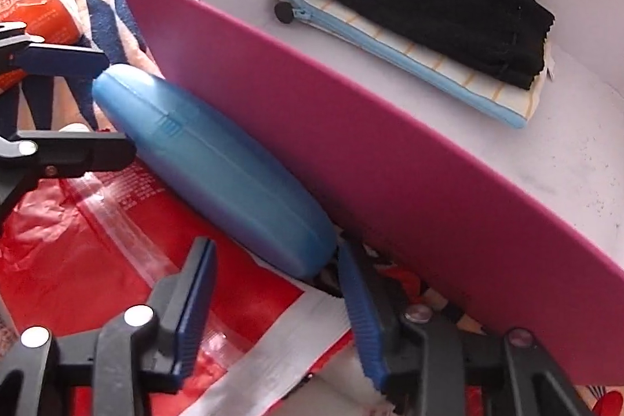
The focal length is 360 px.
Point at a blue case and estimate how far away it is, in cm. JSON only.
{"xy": [201, 154], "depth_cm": 13.5}
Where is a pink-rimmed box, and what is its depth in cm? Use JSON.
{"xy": [504, 233], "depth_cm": 7.6}
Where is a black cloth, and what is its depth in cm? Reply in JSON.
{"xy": [449, 7], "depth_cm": 19.9}
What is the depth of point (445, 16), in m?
0.196
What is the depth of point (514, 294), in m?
0.092
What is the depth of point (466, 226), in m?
0.087
